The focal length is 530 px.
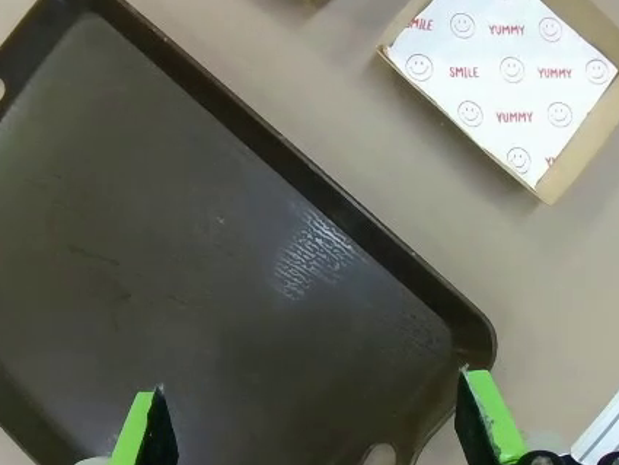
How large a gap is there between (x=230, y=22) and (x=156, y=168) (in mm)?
109

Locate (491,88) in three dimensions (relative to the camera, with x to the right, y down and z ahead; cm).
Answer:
(11.9, -9.4, 32.1)

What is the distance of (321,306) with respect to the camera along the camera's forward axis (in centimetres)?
32.7

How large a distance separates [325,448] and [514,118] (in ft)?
0.819

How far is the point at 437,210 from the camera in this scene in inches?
12.81

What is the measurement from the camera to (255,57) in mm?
330

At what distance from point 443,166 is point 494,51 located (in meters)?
0.087

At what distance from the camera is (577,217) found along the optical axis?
321 mm

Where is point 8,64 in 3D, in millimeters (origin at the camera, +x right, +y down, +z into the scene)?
(-219, -119, 324)

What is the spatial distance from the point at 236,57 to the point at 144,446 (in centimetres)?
27.6

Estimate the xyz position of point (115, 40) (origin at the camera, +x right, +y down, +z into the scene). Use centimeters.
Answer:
(-13.5, -13.2, 33.1)

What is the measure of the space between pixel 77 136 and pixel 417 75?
0.753ft

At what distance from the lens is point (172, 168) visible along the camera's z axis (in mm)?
329

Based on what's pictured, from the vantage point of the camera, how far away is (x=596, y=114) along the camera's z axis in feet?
1.026

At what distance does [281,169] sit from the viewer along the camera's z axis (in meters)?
0.323

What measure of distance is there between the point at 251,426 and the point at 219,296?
0.291 ft

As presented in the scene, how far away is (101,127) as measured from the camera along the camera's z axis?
0.332 meters

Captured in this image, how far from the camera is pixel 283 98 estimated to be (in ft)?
1.081
